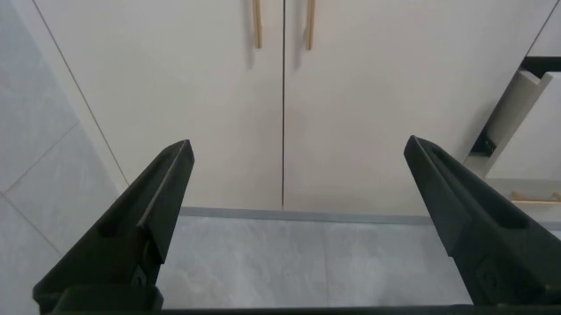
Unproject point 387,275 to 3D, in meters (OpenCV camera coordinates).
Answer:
(0.269, 0.298, 0.712)

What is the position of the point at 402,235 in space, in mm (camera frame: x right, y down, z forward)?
(340, 217, 793)

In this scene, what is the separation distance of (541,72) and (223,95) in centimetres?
53.9

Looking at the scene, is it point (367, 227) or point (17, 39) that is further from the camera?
point (367, 227)

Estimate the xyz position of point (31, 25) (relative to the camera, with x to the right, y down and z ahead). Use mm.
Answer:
(-398, -212, 451)

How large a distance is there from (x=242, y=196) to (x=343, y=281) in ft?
1.075

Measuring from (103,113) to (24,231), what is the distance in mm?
242

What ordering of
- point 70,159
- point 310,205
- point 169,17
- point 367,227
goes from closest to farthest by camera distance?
point 169,17 → point 70,159 → point 310,205 → point 367,227

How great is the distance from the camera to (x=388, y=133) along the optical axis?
0.558m

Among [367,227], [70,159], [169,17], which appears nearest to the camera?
[169,17]

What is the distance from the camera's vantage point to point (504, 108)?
505mm

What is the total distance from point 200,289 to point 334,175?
0.429 m

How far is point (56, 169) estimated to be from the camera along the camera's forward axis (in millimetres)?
522

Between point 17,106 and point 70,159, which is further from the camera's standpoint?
point 70,159

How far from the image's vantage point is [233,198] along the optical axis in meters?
0.710

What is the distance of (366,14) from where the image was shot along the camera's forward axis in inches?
16.42

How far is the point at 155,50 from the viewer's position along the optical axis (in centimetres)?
46.9

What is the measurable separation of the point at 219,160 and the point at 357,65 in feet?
1.116

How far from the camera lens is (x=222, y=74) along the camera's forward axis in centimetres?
49.1

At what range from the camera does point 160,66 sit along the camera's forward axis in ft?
1.597

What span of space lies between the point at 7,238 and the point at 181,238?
1.307 feet

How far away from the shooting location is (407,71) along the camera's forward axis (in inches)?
18.60

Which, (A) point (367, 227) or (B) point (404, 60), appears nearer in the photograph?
(B) point (404, 60)
